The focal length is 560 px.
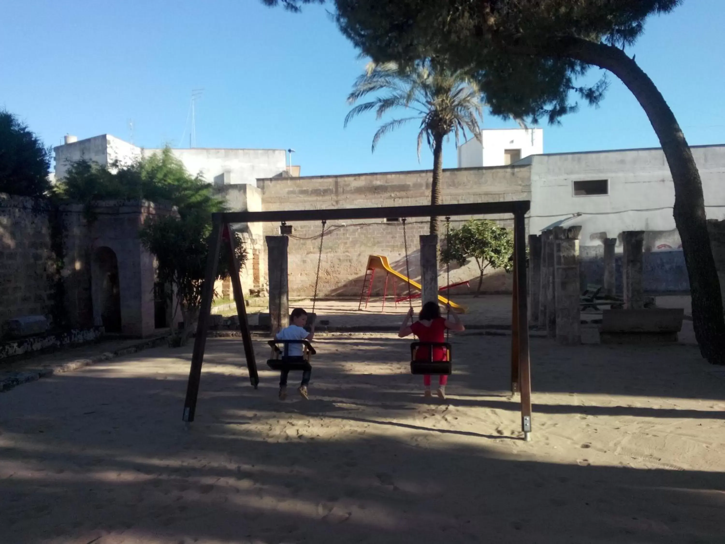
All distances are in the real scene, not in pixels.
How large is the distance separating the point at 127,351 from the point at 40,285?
249 cm

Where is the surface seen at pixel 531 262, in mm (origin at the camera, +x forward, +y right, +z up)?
(13312, 4020, 216)

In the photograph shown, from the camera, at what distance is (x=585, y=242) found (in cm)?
2386

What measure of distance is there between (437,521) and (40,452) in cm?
376

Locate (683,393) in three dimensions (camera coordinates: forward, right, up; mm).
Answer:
(6684, 3847, -1457)

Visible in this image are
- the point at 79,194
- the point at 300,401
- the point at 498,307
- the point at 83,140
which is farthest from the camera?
the point at 83,140

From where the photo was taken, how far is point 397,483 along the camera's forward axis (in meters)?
4.16

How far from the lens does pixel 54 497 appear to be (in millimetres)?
4074

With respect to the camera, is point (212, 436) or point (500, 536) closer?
point (500, 536)

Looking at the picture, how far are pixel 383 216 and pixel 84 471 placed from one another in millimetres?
3641

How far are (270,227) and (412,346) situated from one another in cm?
2087

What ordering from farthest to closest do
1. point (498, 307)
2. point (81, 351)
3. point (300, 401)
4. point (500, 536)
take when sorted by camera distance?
point (498, 307)
point (81, 351)
point (300, 401)
point (500, 536)

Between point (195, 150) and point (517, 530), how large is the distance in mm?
34711

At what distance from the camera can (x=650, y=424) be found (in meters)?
5.52

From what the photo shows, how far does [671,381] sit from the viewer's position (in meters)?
7.28

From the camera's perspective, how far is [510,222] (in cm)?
2420

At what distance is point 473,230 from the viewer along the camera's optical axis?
21.1 metres

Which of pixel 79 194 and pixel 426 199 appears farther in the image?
pixel 426 199

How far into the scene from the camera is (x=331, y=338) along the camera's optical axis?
12062 mm

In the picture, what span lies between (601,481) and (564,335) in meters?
6.49

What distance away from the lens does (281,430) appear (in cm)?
555

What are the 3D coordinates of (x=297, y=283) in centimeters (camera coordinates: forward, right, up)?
(2589, -301, -51)

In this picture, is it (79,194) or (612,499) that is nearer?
(612,499)
